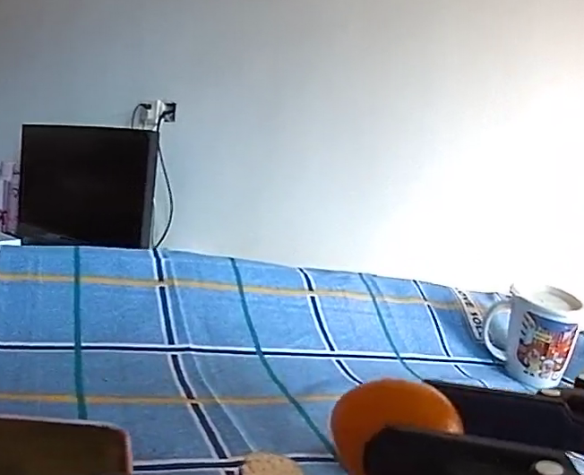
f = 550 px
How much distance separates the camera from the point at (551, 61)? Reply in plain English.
About 1.22 m from the camera.

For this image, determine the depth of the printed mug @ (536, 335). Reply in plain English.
Around 0.56 m.

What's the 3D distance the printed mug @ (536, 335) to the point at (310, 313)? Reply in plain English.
Just about 0.26 m.

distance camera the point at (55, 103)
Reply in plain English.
About 2.23 m.

